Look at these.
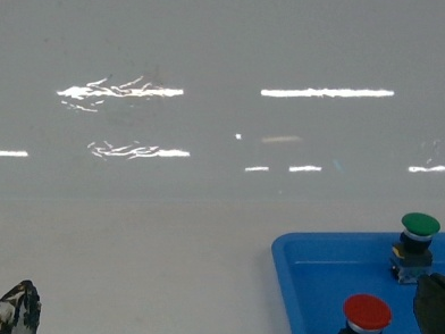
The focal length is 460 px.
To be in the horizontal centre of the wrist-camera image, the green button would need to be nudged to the left.
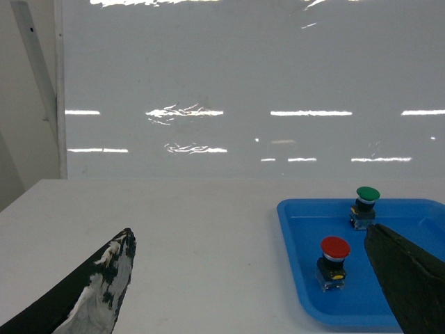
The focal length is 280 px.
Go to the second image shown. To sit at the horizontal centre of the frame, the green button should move left.
